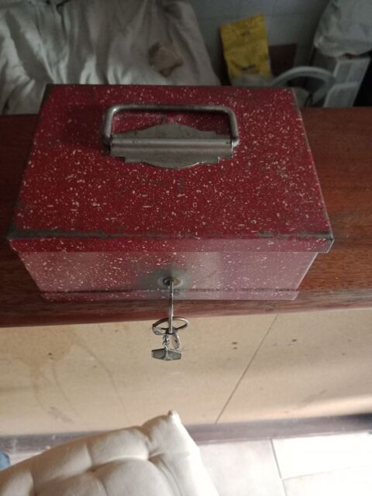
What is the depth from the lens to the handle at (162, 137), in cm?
29.5
